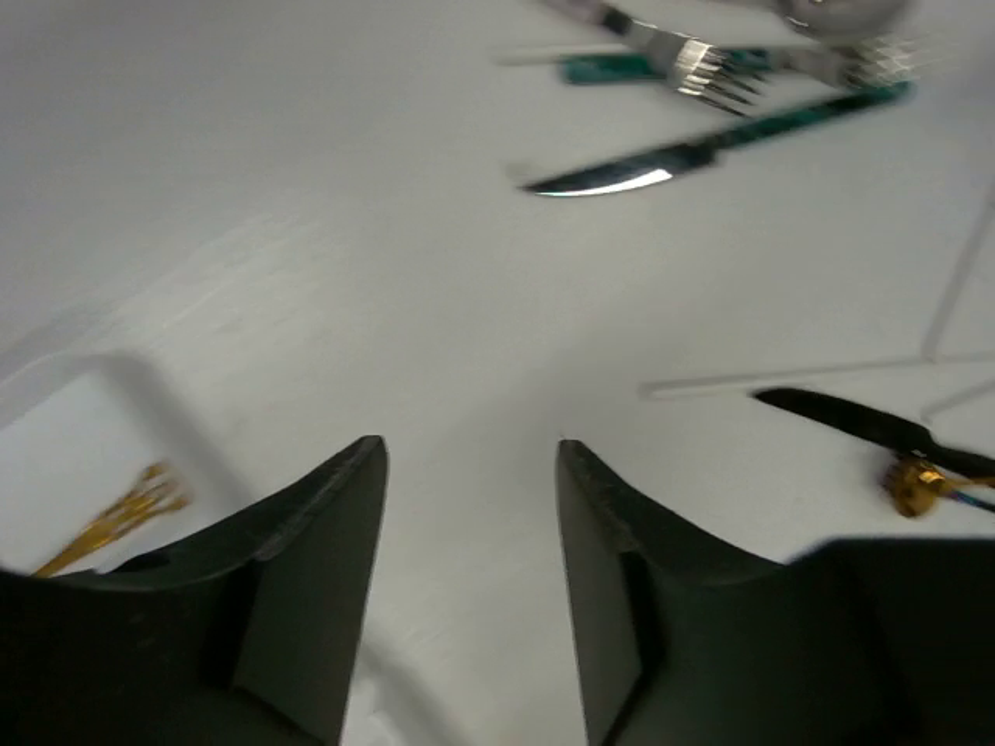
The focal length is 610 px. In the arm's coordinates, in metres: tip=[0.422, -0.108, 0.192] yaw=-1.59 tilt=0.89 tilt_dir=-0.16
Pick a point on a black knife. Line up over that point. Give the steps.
Black knife: at (904, 435)
Spot straight below the gripper: (425, 413)
Offset right in the image ≈ 0.283 m
Offset up in the image ≈ -0.014 m
Image right, in the arm's axes = (cos(yaw), sin(yaw)) = (cos(-1.59), sin(-1.59)) = (-0.019, -1.000)
Image up, in the arm's axes = (-sin(yaw), cos(yaw)) = (1.000, -0.019)
Move = offset right × image right + offset up × image up = 0.283 × (-0.019, -1.000) + (-0.014) × (1.000, -0.019) = (-0.019, -0.283) m
Target = tip + move = (0.422, -0.108) + (-0.019, -0.283) = (0.403, -0.391) m
Length of the move = √((-0.019)² + (-0.283)²) = 0.284 m
Lined up already (within 0.02 m)? 0.284 ≥ 0.02, so no
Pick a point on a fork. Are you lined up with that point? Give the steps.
Fork: at (692, 66)
Spot straight below the gripper: (425, 413)
Offset right in the image ≈ 0.139 m
Offset up in the image ≈ 0.187 m
Image right, in the arm's axes = (cos(yaw), sin(yaw)) = (cos(-1.59), sin(-1.59)) = (-0.019, -1.000)
Image up, in the arm's axes = (-sin(yaw), cos(yaw)) = (1.000, -0.019)
Move = offset right × image right + offset up × image up = 0.139 × (-0.019, -1.000) + 0.187 × (1.000, -0.019) = (0.184, -0.143) m
Target = tip + move = (0.422, -0.108) + (0.184, -0.143) = (0.606, -0.251) m
Length of the move = √(0.184² + (-0.143)²) = 0.233 m
Lined up (within 0.02 m)? 0.233 ≥ 0.02, so no
